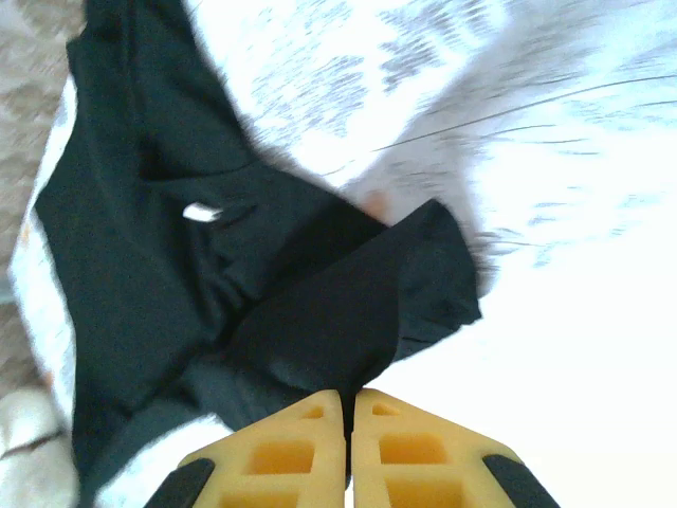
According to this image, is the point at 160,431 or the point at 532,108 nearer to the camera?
the point at 532,108

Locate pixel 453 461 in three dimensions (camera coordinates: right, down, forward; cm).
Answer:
(1.7, 3.1, 6.1)

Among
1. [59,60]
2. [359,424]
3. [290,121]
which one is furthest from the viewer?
[59,60]

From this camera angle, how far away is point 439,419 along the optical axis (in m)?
0.074

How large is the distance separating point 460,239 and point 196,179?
0.216m

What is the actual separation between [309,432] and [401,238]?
0.132 m

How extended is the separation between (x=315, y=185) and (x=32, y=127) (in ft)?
1.765

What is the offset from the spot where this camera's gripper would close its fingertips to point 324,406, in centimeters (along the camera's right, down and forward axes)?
(-0.5, -0.5, -1.2)

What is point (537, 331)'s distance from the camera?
8.10 inches

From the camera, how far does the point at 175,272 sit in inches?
14.35

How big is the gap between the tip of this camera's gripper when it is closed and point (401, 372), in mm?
175

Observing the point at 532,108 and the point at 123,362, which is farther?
the point at 123,362

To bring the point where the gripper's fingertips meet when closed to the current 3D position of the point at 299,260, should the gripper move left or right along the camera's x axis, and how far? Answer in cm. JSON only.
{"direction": "left", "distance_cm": 3.0}

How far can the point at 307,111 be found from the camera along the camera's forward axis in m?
0.281

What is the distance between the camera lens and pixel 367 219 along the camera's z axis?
0.855ft

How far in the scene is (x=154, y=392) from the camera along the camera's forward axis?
437mm

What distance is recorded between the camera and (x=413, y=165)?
238 millimetres

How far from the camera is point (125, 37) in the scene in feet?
1.209

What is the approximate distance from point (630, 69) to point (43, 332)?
0.874 metres

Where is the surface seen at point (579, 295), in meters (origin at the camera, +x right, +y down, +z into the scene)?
(0.111, 0.020, 0.192)

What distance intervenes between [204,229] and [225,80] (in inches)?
4.77

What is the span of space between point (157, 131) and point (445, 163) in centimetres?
26.3

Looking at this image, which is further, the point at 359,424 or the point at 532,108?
the point at 532,108

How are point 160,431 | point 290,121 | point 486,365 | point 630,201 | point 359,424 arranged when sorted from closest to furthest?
point 359,424, point 630,201, point 486,365, point 290,121, point 160,431

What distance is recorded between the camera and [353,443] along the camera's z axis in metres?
0.068

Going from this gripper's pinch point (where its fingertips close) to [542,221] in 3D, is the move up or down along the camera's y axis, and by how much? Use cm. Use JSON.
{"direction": "up", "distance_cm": 5.1}

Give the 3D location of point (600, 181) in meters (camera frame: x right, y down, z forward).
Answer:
(0.114, -0.032, 0.181)
